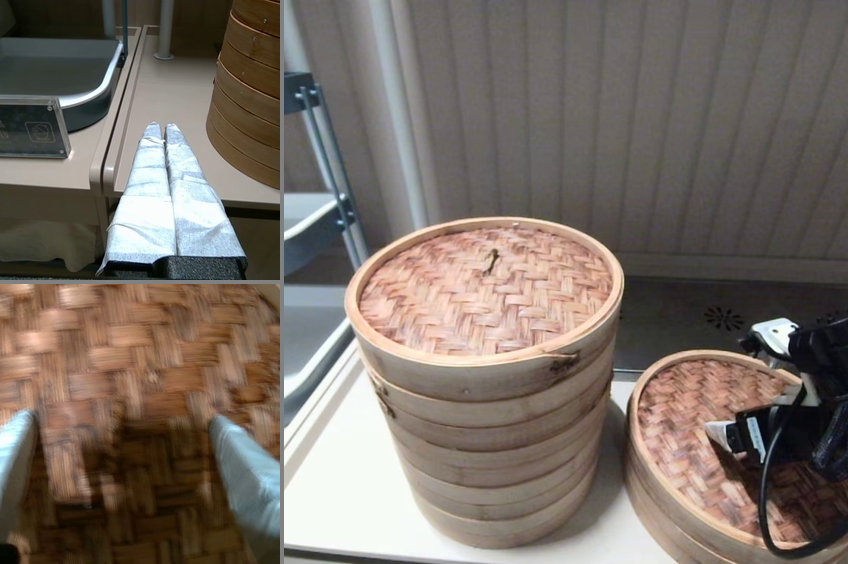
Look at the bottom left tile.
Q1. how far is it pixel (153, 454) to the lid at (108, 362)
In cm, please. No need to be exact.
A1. 6 centimetres.

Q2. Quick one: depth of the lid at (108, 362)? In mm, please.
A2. 137 millimetres.

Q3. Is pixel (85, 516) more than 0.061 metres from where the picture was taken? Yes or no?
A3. Yes.

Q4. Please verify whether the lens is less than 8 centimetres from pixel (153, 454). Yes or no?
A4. No.

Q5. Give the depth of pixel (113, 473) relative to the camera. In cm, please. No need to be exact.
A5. 13 centimetres.

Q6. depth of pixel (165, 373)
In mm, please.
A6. 143 millimetres.

